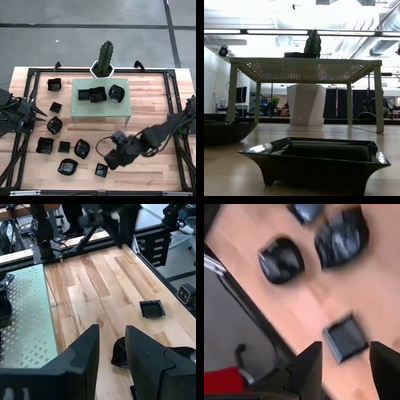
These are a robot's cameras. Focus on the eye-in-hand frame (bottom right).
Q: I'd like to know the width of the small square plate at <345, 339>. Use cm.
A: Around 6.1 centimeters across.
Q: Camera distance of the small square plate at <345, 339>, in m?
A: 0.322 meters, roughly.
